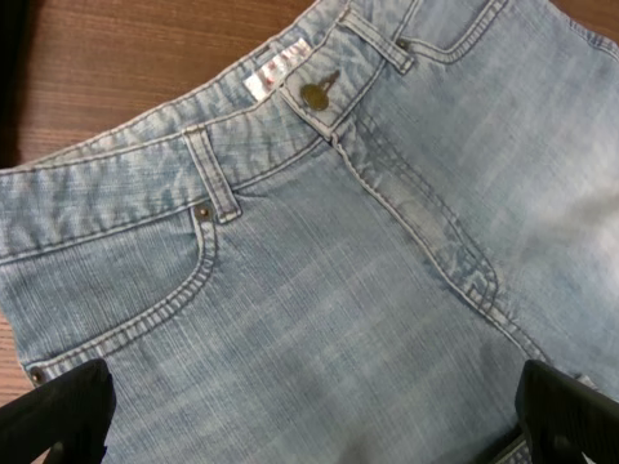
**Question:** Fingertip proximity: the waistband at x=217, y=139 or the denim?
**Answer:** The waistband

